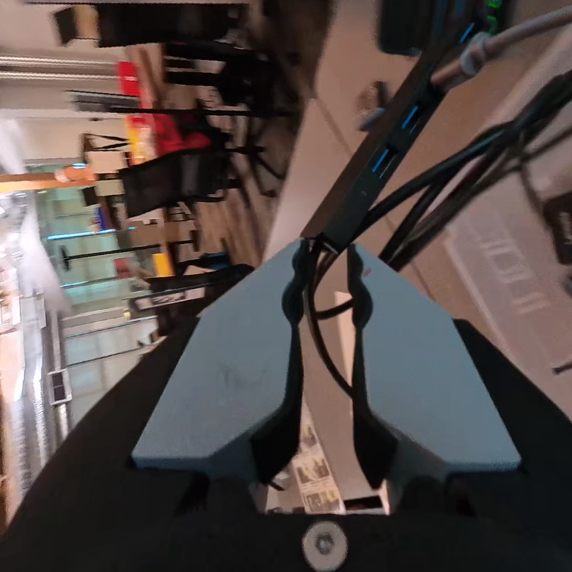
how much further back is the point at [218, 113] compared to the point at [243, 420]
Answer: The depth of the point at [218, 113] exceeds that of the point at [243, 420] by 2.14 m.
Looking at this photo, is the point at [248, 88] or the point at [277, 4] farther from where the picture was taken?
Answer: Depth comparison of the point at [248, 88] and the point at [277, 4]: the farther is the point at [248, 88].
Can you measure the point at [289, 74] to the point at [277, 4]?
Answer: The point at [289, 74] and the point at [277, 4] are 0.40 m apart.
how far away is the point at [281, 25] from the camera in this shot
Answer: The point at [281, 25] lies at roughly 2.24 m from the camera.
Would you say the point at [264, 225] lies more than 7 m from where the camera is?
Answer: No.
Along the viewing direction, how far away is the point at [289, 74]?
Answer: Relative to the camera, the point at [289, 74] sits at a depth of 2.26 m.
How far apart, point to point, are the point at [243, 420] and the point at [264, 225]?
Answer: The real-world distance between the point at [243, 420] and the point at [264, 225] is approximately 3.27 m.
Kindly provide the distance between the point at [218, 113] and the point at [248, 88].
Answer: The 3D distance between the point at [218, 113] and the point at [248, 88] comes to 0.51 m.
